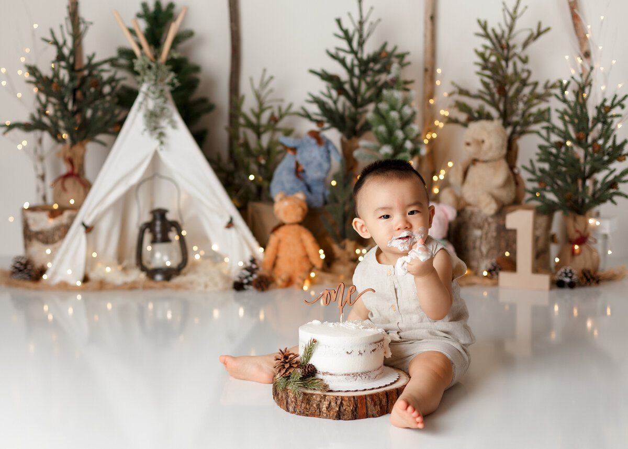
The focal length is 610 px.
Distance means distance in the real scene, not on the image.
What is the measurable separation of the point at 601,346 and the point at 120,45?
4.01 metres

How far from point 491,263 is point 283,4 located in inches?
103

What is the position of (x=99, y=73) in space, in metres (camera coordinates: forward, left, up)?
(4.30, 1.50, 1.06)

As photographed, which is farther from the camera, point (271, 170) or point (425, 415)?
point (271, 170)

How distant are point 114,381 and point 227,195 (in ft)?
6.59

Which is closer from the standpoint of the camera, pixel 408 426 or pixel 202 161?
pixel 408 426

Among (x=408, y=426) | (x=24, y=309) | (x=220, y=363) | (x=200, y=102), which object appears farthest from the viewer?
(x=200, y=102)

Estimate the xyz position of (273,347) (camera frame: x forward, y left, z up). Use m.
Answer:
(2.56, 0.17, -0.51)

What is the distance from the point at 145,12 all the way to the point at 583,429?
13.2 ft

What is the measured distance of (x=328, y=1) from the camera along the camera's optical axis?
4832 mm

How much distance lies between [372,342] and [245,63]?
3635 mm

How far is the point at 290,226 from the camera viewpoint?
3969 mm

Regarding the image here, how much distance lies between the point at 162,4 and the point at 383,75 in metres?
1.82

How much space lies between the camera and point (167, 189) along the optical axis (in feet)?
14.6

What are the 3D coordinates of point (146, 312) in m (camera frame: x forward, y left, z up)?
(3.24, 0.88, -0.46)

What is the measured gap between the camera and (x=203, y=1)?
489 cm

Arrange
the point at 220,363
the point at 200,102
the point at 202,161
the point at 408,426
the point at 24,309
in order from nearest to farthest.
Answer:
1. the point at 408,426
2. the point at 220,363
3. the point at 24,309
4. the point at 202,161
5. the point at 200,102

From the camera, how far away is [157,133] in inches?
155

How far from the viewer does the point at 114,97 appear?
4.27 metres

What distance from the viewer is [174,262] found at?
160 inches

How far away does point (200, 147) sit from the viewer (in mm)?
4938

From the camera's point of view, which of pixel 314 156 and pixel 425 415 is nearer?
pixel 425 415

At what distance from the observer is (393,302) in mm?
2068
